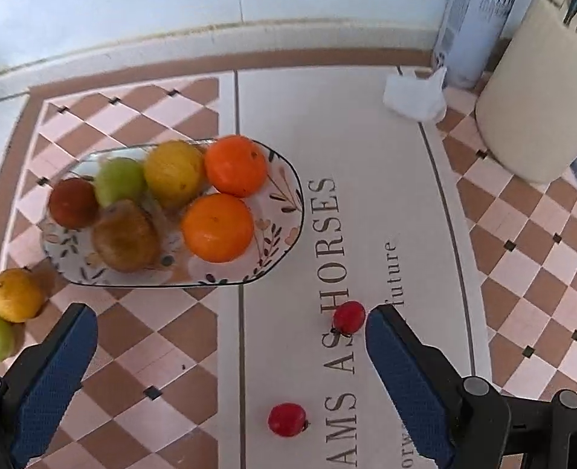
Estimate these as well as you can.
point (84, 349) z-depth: 3.8 inches
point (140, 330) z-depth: 13.0 inches
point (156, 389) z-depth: 12.2 inches
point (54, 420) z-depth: 2.9 inches
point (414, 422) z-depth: 3.3 inches
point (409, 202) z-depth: 15.2 inches
